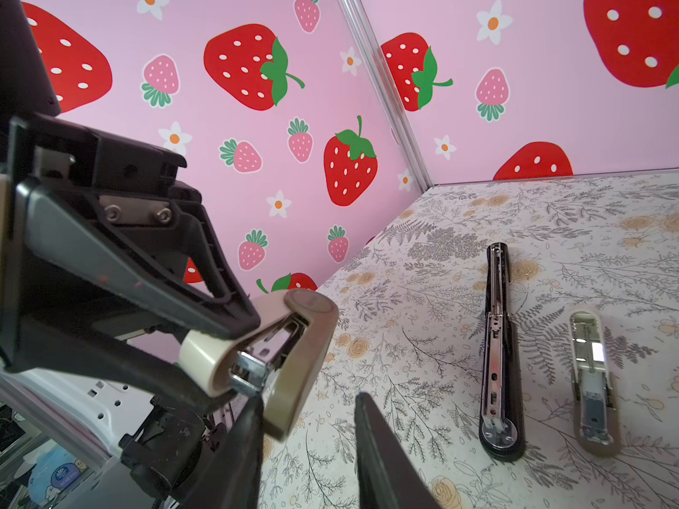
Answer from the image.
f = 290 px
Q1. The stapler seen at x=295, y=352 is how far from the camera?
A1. about 10.0 cm

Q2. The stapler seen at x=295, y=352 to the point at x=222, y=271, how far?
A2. about 4.2 cm

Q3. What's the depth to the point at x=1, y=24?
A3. about 10.7 cm

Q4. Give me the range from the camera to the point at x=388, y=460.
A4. about 6.8 cm

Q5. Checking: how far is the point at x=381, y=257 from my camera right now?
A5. about 67.4 cm

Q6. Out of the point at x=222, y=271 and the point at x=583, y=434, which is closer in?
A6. the point at x=222, y=271

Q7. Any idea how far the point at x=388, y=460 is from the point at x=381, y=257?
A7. about 61.3 cm

